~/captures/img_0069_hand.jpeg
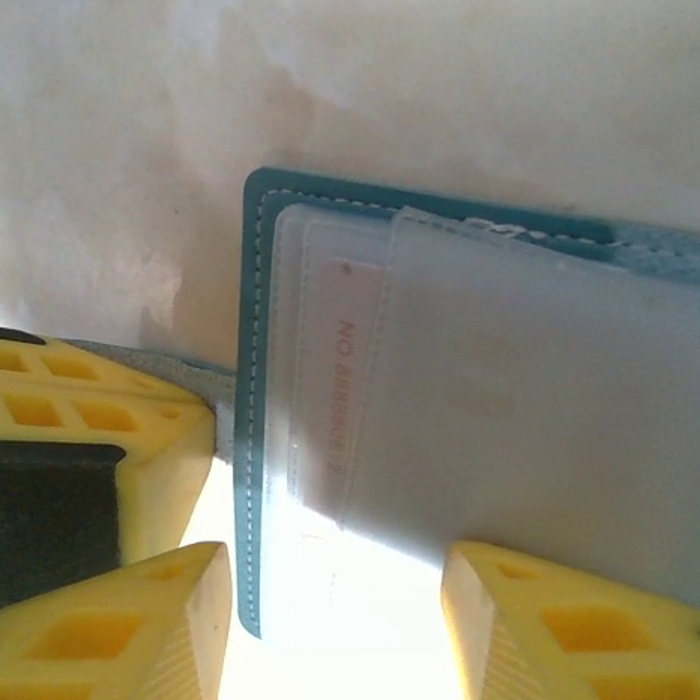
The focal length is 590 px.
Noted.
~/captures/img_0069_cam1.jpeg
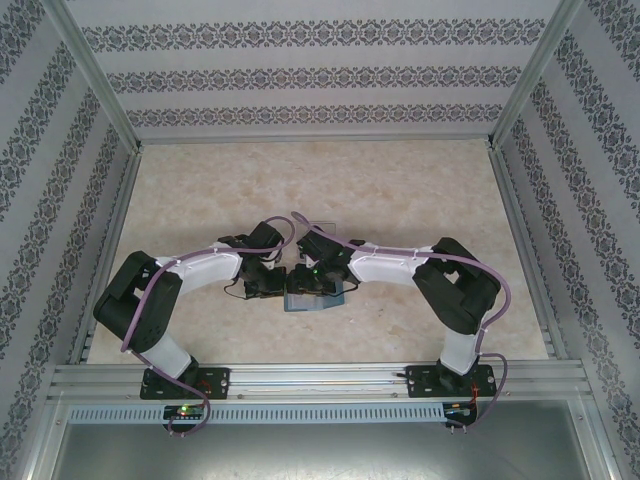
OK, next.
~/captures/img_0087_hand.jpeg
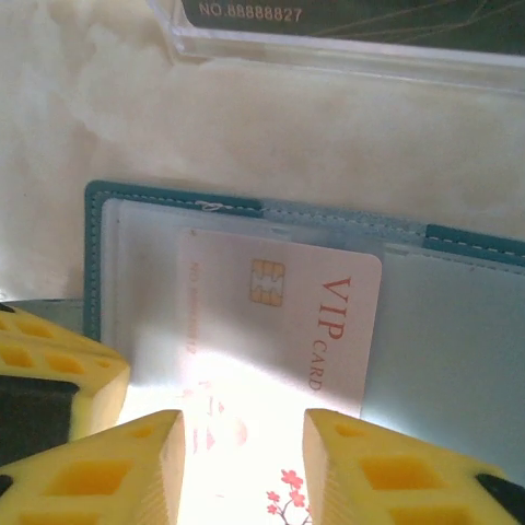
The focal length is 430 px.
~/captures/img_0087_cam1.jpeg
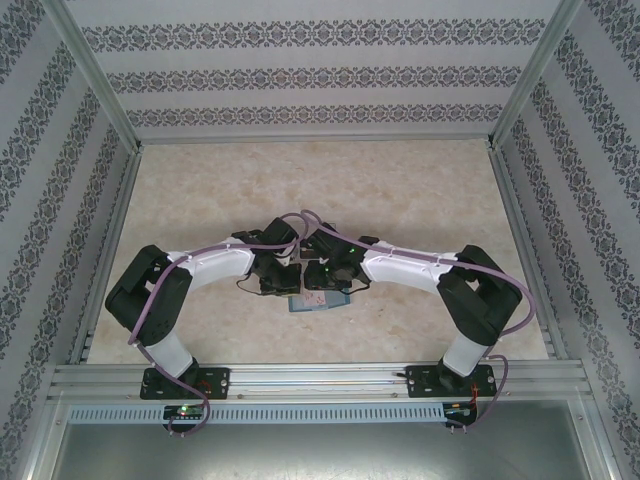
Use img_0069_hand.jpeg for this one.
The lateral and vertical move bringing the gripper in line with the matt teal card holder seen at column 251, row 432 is 1.7 cm to the left and 1.0 cm up.
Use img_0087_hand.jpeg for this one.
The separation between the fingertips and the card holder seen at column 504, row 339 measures 6.5 cm.
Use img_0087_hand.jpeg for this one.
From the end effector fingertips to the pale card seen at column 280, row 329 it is 2.9 cm.
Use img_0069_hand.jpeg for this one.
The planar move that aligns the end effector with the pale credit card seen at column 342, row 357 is 0.0 cm to the left and 3.1 cm up.
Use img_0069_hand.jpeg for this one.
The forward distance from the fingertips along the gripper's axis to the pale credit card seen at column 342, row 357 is 1.3 cm.
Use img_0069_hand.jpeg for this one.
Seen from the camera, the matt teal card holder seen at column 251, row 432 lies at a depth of 11.1 cm.
